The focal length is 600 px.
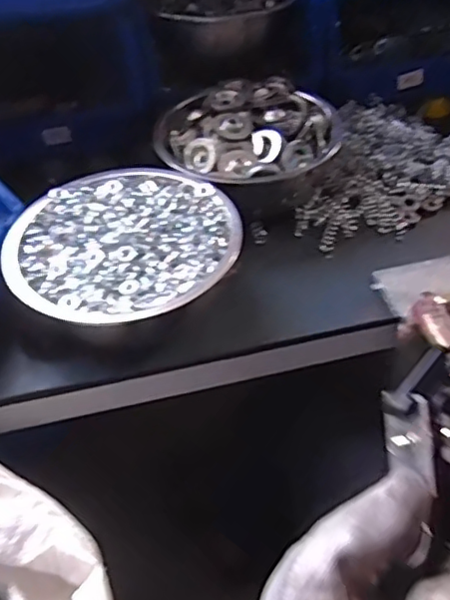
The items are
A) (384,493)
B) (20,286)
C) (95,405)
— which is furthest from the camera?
(95,405)

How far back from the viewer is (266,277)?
56.2 centimetres

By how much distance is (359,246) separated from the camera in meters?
0.58

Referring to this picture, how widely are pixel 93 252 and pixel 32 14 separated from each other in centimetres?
26.5

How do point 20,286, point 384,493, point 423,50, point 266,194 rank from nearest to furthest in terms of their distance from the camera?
point 384,493 → point 20,286 → point 266,194 → point 423,50

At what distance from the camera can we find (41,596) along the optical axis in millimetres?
383

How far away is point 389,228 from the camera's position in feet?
1.94

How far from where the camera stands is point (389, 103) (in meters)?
0.71

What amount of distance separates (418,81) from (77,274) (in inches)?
18.91

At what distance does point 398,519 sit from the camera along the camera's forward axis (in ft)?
0.74

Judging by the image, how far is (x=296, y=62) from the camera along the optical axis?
71.4 cm

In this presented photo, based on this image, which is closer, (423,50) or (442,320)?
(442,320)

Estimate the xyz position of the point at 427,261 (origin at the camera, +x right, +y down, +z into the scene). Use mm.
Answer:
(188, -37, 554)

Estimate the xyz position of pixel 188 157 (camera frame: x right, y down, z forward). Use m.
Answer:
(-0.037, -0.143, 0.593)

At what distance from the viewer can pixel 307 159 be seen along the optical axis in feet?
1.91

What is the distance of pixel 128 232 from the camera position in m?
0.49

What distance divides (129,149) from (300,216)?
229mm

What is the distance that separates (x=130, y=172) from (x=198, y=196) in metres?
0.08

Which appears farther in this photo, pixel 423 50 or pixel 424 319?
pixel 423 50

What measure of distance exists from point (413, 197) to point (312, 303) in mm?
171

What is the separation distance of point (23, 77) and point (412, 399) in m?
0.56

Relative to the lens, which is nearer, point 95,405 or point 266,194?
point 95,405

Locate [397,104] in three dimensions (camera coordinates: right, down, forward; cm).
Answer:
(20.7, -23.6, 71.1)
